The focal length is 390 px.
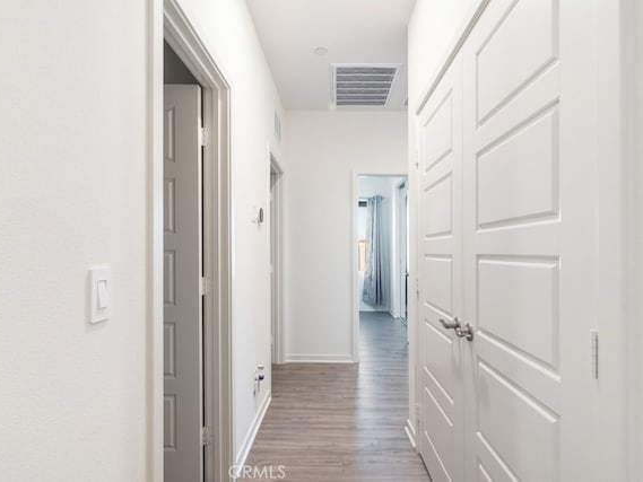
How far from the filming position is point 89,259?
2.82 ft

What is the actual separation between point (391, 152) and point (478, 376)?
3.22 metres

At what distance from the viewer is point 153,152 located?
1.13m

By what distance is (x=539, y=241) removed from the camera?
0.99 m

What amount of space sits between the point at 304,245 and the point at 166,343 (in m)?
2.47

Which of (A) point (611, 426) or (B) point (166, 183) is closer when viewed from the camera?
(A) point (611, 426)

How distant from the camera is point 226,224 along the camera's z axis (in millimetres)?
1993

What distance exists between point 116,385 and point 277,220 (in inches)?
129

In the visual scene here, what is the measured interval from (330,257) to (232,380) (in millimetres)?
2363

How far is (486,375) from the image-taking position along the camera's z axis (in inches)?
52.7

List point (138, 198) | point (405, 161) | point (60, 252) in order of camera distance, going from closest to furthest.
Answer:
point (60, 252), point (138, 198), point (405, 161)

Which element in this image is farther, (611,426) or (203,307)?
(203,307)

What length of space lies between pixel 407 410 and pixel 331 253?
182 centimetres

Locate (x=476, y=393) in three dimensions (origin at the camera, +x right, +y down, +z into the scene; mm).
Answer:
(571, 562, 1421)

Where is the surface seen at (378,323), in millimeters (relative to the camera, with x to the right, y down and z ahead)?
(977, 1420, 6676)

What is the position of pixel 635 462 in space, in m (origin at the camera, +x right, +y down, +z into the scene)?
(0.53, 0.38, 0.65)

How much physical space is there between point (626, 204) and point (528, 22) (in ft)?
2.14

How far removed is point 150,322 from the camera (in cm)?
111

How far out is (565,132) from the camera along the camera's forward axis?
87 centimetres

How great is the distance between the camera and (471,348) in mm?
1468

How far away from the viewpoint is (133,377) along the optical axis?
41.0 inches

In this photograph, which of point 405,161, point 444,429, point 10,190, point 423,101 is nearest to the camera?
point 10,190

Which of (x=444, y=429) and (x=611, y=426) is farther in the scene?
(x=444, y=429)
